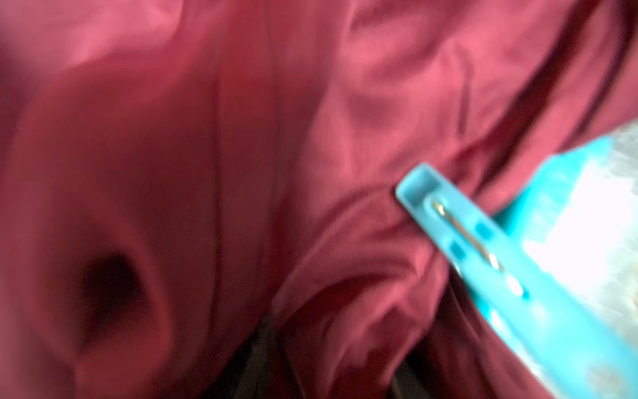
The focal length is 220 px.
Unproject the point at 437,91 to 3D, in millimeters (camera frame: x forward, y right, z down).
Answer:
(63, 34, -28)

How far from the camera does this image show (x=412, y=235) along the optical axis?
0.072 m

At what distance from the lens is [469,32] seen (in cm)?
6.0

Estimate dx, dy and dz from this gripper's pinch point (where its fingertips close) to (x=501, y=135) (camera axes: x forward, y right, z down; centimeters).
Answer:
(-3.6, 4.9, -6.6)

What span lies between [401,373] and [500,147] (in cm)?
6.4

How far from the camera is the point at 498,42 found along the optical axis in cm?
6.0

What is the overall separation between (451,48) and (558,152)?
3.7 centimetres

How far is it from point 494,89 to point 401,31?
0.095 feet

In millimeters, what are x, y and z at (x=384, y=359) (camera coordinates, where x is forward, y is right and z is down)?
(66, 20, 45)

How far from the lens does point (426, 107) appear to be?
0.206 feet

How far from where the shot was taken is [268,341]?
76 millimetres

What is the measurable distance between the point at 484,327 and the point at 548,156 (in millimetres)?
48

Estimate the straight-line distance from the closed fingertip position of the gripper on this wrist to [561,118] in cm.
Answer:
10.0

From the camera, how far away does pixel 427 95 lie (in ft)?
0.205

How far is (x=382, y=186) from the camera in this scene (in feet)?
0.238

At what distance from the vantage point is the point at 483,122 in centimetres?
6.0

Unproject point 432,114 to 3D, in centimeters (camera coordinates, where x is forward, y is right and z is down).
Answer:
(6.3, 3.3, -2.2)

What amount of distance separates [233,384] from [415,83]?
0.299 ft

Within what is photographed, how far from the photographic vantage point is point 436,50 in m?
0.062
